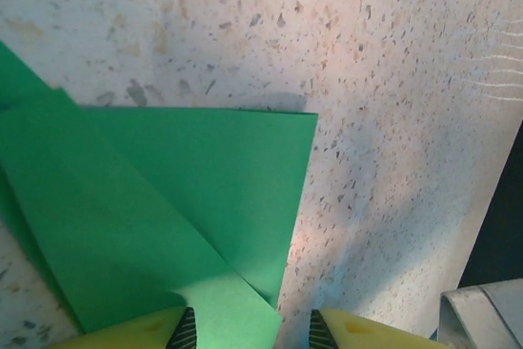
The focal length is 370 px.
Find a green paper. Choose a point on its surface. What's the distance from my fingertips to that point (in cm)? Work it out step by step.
Where the fingertips would meet: at (252, 324), depth ≈ 9.3 cm
Green paper: at (117, 245), depth ≈ 7.2 cm
Forward = object depth - fingertip depth = 7.2 - 9.3 = -2.1 cm
Right of the fingertips ≈ -2.7 cm
Down from the fingertips ≈ -2.3 cm
Total distance = √(forward² + right² + down²) = √((-2.1)² + (-2.7)² + (-2.3)²) = 4.1 cm
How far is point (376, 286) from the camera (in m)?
0.222
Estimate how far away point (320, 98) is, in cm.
11.1
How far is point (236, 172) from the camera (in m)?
0.090
